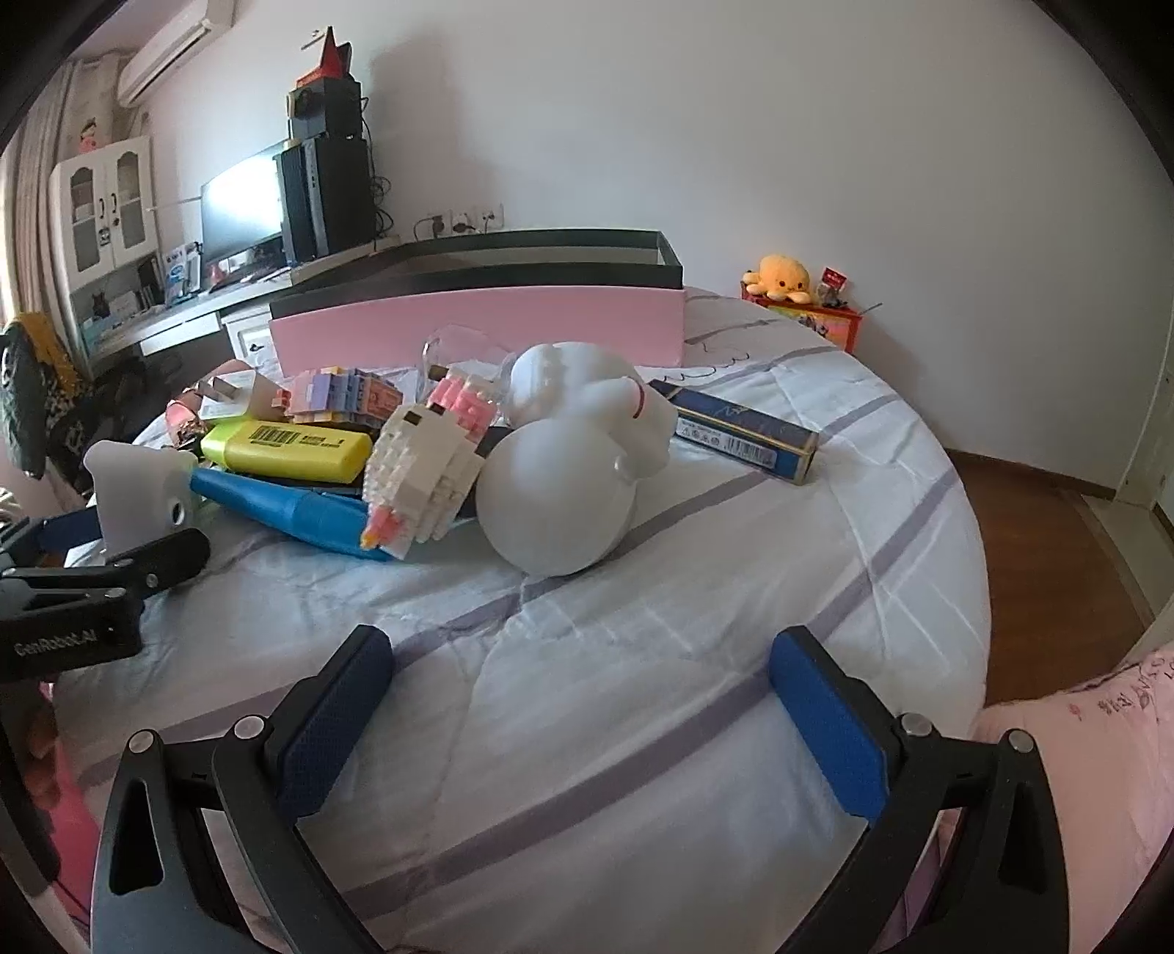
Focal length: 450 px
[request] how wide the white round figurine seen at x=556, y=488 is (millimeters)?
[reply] ~43 mm
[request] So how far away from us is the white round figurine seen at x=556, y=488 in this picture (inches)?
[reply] ~4.5 in
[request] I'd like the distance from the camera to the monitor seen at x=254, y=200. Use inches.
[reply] ~38.2 in
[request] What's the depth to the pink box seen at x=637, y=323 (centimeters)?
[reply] ~23.2 cm
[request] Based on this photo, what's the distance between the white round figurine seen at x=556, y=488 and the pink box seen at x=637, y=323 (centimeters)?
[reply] ~15.6 cm
